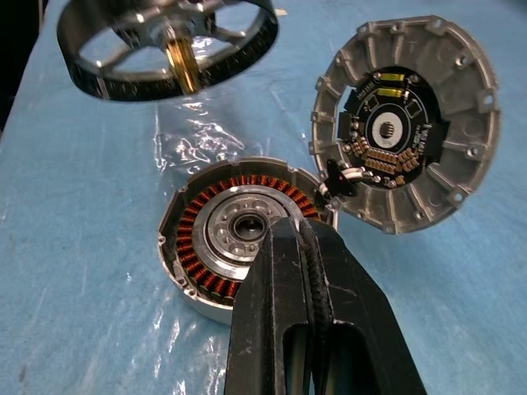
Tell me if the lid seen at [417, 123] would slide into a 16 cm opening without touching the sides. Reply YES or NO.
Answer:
YES.
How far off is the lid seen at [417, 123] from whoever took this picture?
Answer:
About 0.131 m.
